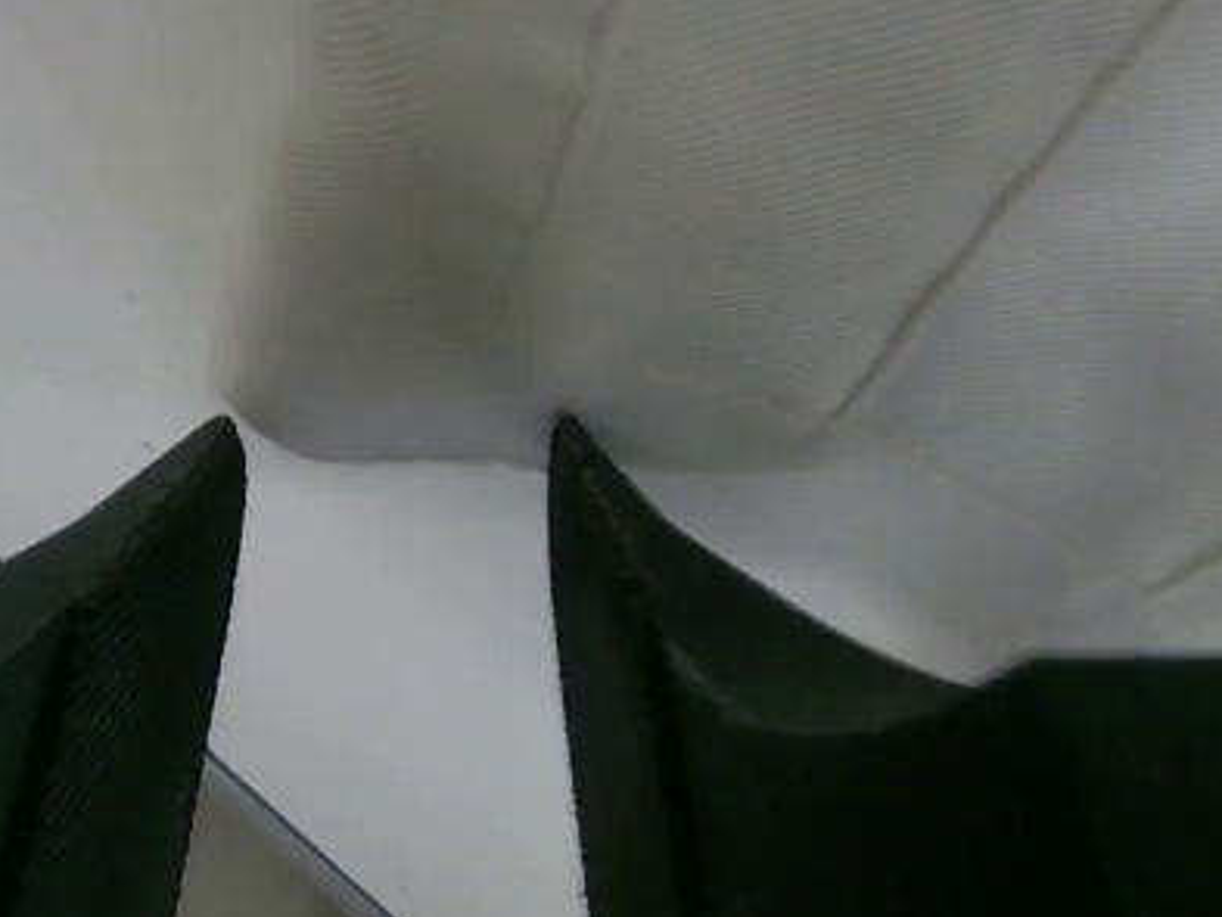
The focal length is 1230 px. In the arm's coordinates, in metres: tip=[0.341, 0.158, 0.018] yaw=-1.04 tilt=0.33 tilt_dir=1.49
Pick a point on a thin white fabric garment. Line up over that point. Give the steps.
Thin white fabric garment: pixel (869, 7)
Spot straight below the gripper: (405, 399)
Gap right in the image ≈ 0.043 m
Gap up in the image ≈ 0.060 m
Image right, in the arm's axes = (cos(yaw), sin(yaw)) = (cos(-1.04), sin(-1.04)) = (0.506, -0.862)
Image up, in the arm's axes = (-sin(yaw), cos(yaw)) = (0.862, 0.506)
Move = gap right * image right + gap up * image up = 0.043 * (0.506, -0.862) + 0.060 * (0.862, 0.506) = (0.073, -0.007) m
Target = tip + move = (0.341, 0.158) + (0.073, -0.007) = (0.414, 0.151) m
Distance to move = sqrt(0.073^2 + (-0.007)^2) = 0.073 m
Already lined up (within 0.02 m)? 0.073 >= 0.02, so no
